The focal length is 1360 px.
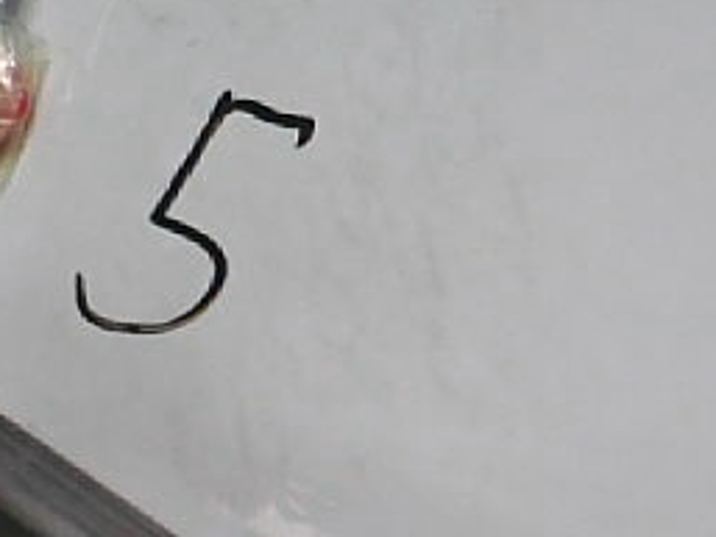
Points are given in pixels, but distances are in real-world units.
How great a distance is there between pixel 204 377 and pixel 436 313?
2.38 inches

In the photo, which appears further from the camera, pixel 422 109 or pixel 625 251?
pixel 422 109

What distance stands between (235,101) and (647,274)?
0.401 feet

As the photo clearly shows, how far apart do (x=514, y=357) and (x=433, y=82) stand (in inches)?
2.87

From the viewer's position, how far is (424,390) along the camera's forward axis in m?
0.294

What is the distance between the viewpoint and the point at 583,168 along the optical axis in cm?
29.5

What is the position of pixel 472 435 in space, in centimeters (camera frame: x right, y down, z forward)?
(2.3, 3.4, 28.5)

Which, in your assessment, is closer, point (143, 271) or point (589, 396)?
point (589, 396)

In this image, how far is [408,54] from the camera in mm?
328

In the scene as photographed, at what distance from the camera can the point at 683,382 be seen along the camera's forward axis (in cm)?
26.8

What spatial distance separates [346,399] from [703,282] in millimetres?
79

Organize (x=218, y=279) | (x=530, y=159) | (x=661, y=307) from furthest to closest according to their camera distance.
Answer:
(x=218, y=279) > (x=530, y=159) > (x=661, y=307)

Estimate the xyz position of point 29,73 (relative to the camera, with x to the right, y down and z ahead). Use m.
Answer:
(-0.094, -0.056, 0.385)

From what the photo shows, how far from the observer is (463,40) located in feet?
1.056

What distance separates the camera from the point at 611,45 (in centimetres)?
30.2

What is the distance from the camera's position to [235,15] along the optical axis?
363 mm

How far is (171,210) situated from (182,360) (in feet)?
0.141

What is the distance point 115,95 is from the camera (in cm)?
37.4

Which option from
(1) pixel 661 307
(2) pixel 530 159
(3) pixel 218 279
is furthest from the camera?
(3) pixel 218 279

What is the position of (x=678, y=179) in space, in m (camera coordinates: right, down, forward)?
(0.063, -0.018, 0.283)

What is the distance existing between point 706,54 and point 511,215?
0.165 ft

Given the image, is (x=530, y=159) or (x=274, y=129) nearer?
(x=530, y=159)

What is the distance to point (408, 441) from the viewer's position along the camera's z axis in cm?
29.2
